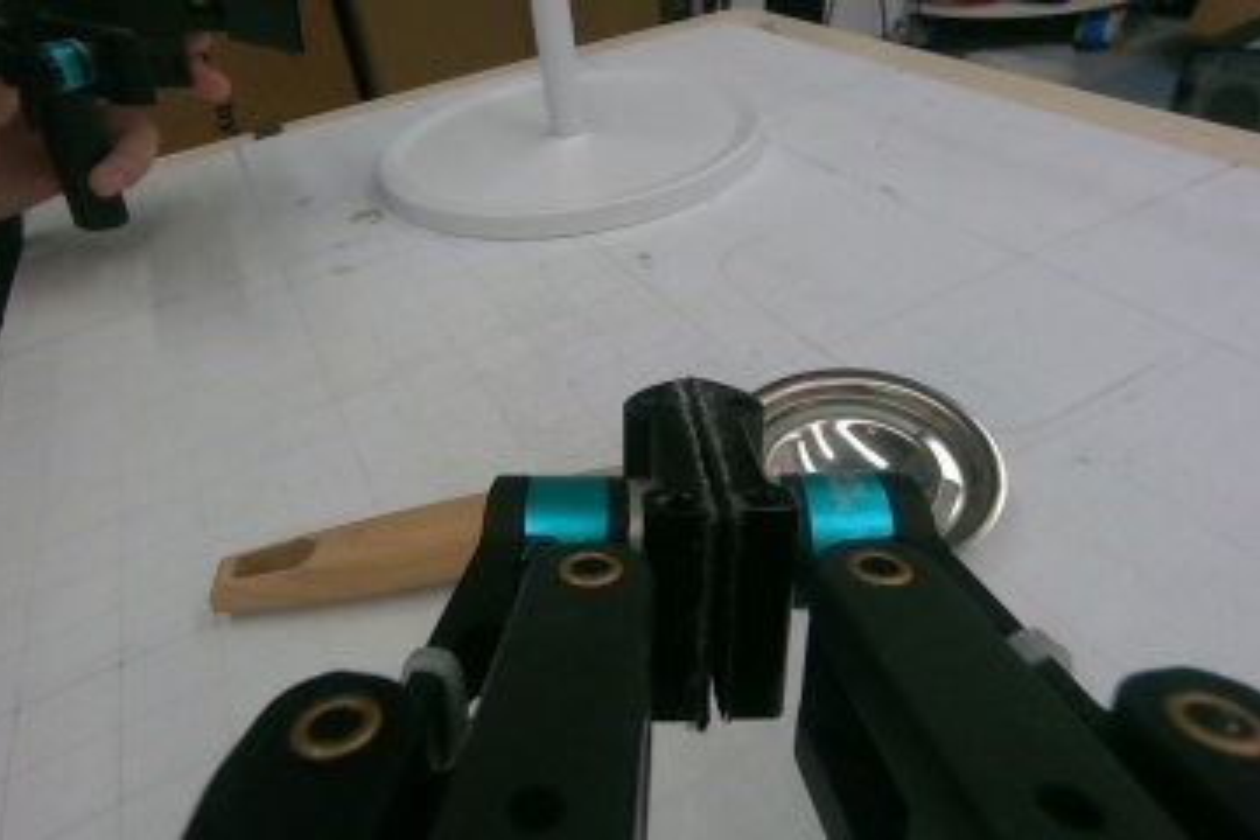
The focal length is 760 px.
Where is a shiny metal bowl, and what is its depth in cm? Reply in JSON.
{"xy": [848, 418], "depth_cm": 21.7}
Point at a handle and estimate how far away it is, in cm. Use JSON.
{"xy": [75, 138], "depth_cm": 33.2}
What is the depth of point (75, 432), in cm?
27.0
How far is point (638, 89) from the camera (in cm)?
45.9
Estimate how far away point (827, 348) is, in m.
0.255
